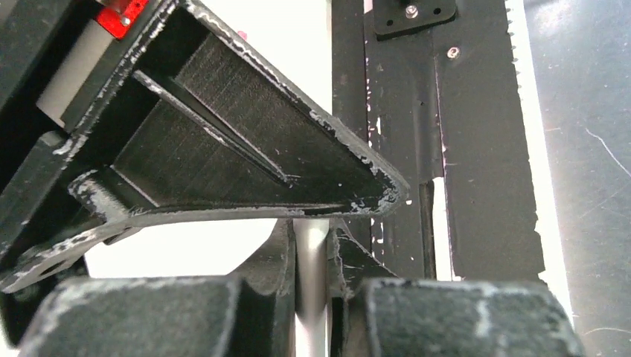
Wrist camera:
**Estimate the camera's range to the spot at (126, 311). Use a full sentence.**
From the viewpoint of this photo, the spot at (126, 311) is 0.033 m away.

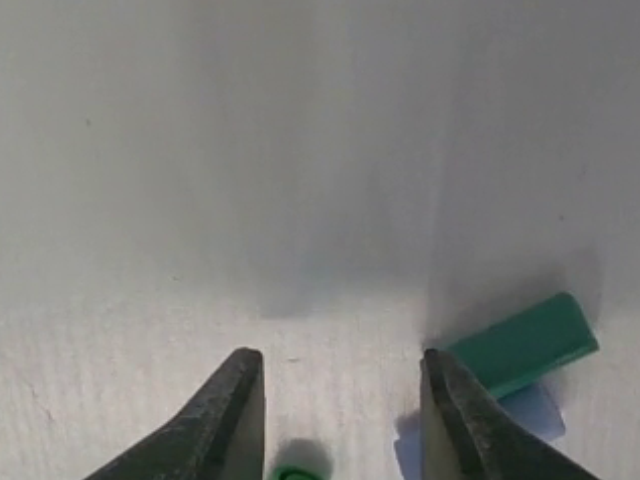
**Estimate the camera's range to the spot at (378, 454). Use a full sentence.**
From the viewpoint of this photo, the spot at (378, 454) is 0.169 m away.

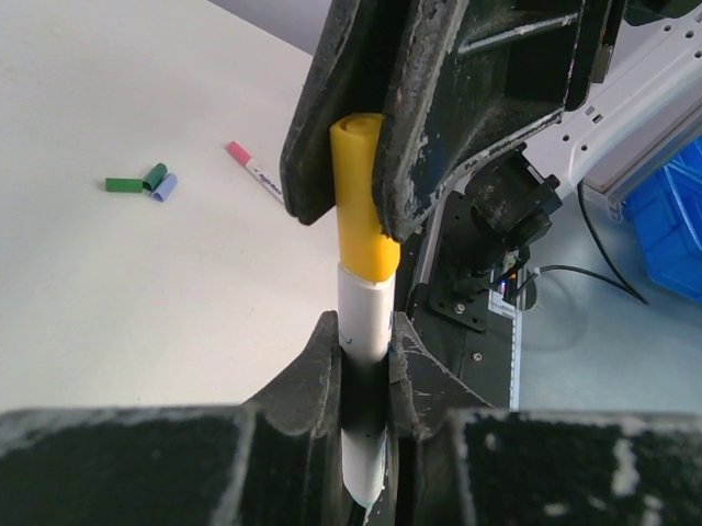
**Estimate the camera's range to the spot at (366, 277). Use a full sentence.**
From the viewpoint of this photo, the spot at (366, 277) is 0.104 m away.

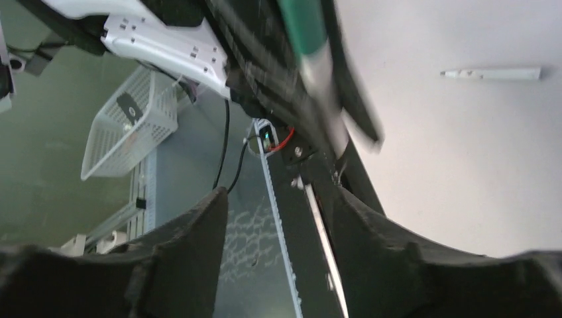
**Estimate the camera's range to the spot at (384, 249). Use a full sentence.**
From the viewpoint of this photo, the spot at (384, 249) is 0.074 m away.

